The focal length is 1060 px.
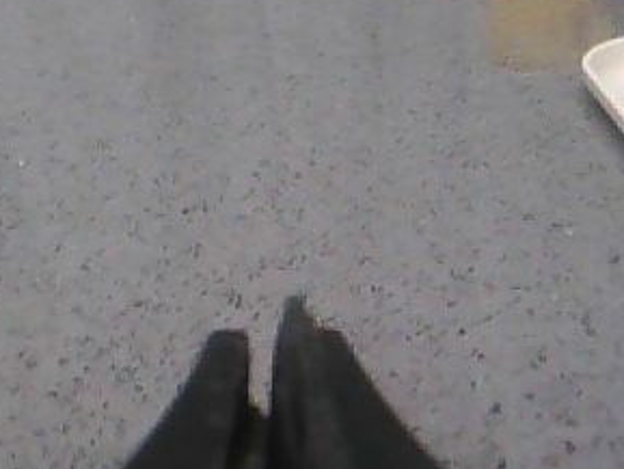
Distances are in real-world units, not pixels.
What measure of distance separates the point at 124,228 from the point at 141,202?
2.0 cm

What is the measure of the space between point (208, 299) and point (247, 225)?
0.148ft

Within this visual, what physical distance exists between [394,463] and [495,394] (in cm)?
18.2

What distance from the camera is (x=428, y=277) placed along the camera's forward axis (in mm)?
311

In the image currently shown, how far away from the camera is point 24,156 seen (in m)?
0.417

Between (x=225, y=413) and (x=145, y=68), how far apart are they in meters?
0.425

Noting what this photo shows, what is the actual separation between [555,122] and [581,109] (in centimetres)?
1.6

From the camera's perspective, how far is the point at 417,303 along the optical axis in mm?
300

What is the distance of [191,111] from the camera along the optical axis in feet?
1.461

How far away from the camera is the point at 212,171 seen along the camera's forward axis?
1.274ft

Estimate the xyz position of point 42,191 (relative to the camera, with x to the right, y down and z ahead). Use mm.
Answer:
(-99, -16, 385)

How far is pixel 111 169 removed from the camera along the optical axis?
0.398m

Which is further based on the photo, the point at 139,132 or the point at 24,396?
the point at 139,132

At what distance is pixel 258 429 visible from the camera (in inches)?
4.15

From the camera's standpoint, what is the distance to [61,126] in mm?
443

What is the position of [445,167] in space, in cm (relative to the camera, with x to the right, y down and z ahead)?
(4.7, -2.4, 37.6)

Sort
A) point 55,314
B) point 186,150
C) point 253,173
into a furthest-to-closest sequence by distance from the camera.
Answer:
point 186,150 → point 253,173 → point 55,314

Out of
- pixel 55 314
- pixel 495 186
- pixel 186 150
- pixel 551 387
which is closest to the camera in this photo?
pixel 551 387

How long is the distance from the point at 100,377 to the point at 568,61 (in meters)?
0.271

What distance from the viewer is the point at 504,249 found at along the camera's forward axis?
323mm

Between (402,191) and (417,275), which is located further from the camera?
(402,191)

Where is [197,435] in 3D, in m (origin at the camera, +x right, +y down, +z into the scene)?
(-0.010, 0.017, 0.090)

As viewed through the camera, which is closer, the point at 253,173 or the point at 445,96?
the point at 253,173
